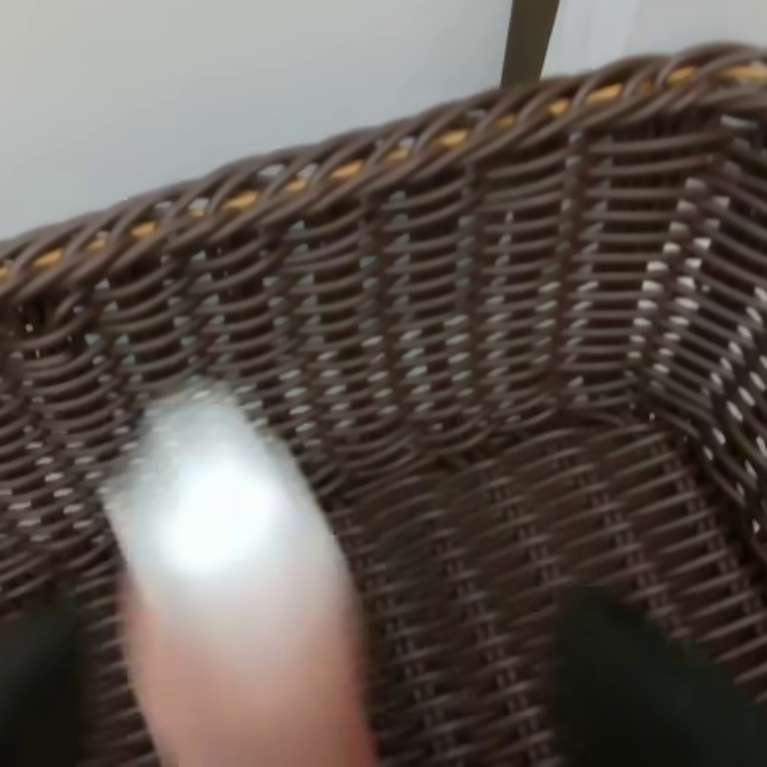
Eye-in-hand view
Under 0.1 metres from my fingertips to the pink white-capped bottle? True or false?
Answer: true
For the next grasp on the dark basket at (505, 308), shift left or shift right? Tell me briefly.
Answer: From what I can see, right.
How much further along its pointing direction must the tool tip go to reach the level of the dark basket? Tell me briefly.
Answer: 0.125 metres ahead.
